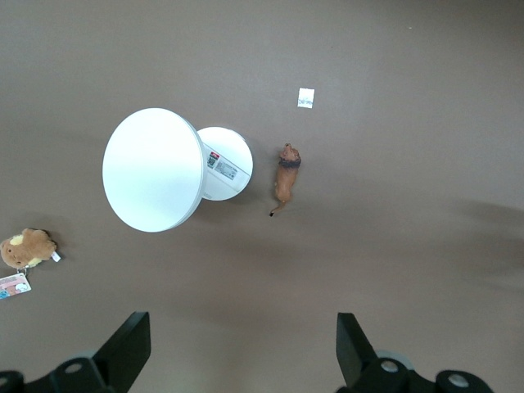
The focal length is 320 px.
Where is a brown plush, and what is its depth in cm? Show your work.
Pixel: (31, 247)
Opposite edges: (5, 261), (48, 237)
Span in the image = sqrt((48 - 5)**2 + (261 - 237)**2) = 49 px
True span ~ 7.9 cm
Depth = focal length * true span / span in the image = 320 * 7.9 / 49 = 51.6 cm
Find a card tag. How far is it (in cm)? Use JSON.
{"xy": [15, 284], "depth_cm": 58.1}
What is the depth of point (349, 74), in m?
0.51
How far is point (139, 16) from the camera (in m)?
0.49
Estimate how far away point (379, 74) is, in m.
0.51
